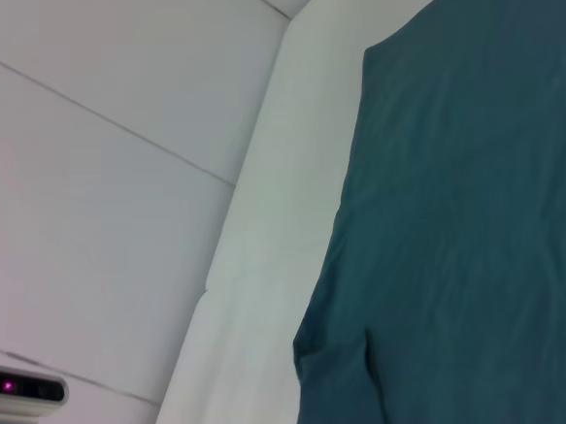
How far is the surface at <119, 140> from me, looking through this camera (centimeters)? Number only. -> 96.1
How far is the surface at <317, 31> from me, looking through this camera (centimeters)? Number only. -> 100.7
How far is the surface at <32, 117> from me, looking through this camera (centimeters)? Number only. -> 90.2
How far is the surface at <392, 223> from me, looking through this camera (centimeters)? Number only. -> 54.3
How far is the surface at <110, 329> from me, looking through this camera (centimeters)? Number only. -> 88.5
How far is the surface at <282, 142> from me, looking through this camera (centimeters)? Number only. -> 91.9
Please report the distance between the lens and the surface at <507, 375>. Report lengths in centimeters. Number only. -> 35.9
